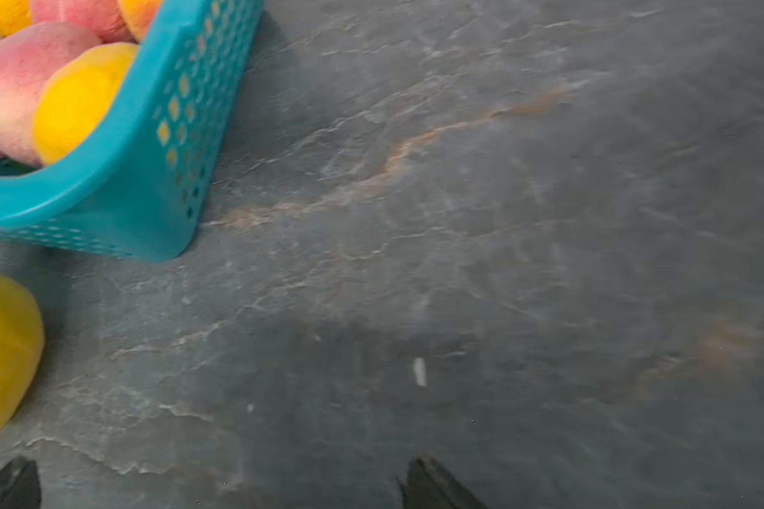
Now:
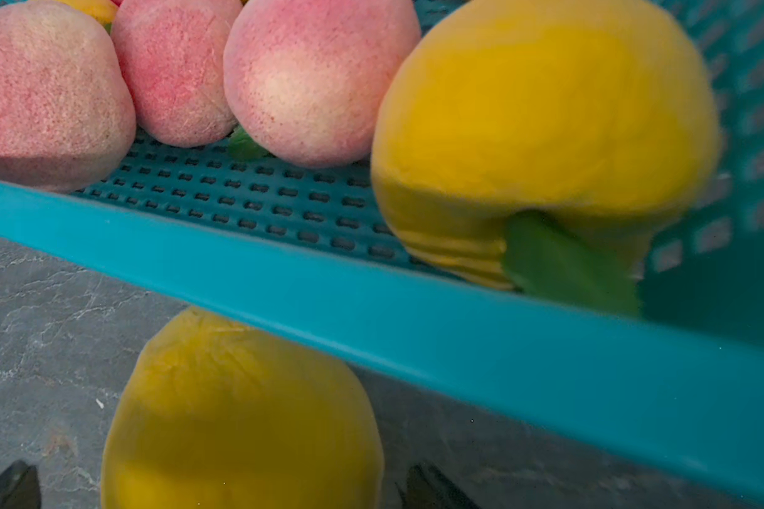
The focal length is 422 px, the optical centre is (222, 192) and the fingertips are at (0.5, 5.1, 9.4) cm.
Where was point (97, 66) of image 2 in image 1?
out of view
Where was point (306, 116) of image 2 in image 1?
[14, 128]
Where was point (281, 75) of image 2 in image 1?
out of view
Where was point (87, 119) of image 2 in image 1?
out of view
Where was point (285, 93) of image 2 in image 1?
out of view
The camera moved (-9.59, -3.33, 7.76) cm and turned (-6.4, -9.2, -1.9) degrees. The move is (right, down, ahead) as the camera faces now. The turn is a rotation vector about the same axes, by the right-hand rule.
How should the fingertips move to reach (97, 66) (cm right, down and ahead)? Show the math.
Match in image 1: out of view, so can't triangulate
Estimated depth ≈ 17.0 cm
Right of the camera ≈ -5.0 cm
Down from the camera ≈ -4.7 cm
From the fingertips = (right, down, depth) - fingertips = (-5.0, -4.7, 17.0) - (0.5, 5.1, 9.4) = (-5.5, -9.8, 7.6) cm
Between the fingers? no
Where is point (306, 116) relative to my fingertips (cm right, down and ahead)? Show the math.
Match in image 1: (14, 128)
Lens distortion: small
Corrected for the turn = (14, 128) rotated by (6.4, 9.2, 1.9) degrees = (92, 79)
Shift in x = 92 - 306 = -214 px
Pixels from centre = 92 - 222 = -130 px
Depth = (focal length · move right - pixels from centre · move ahead) / shift = (422 · (-9.59) - (-130) · 7.76) / (-214) = (-4046.98 - (-1008.8)) / (-214) = -3038.18 / (-214) = 14.2 cm
Right of the camera ≈ 2.8 cm
Down from the camera ≈ -2.4 cm
From the fingertips = (right, down, depth) - fingertips = (2.8, -2.4, 14.2) - (0.5, 5.1, 9.4) = (2.3, -7.5, 4.8) cm
Between the fingers? no
